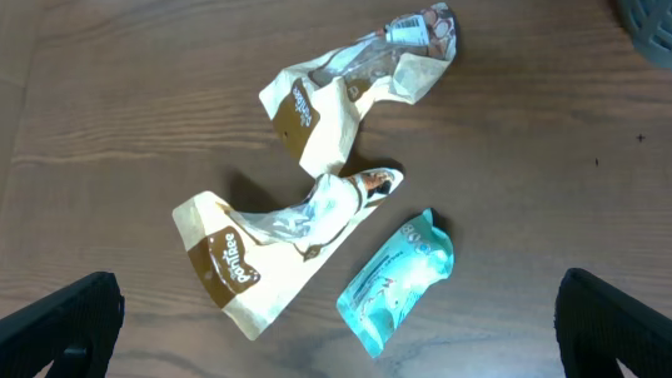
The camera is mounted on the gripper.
1. Compute the real length of the teal packet @ <412, 263>. Report lengths in inches. Format: JSON
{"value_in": 5}
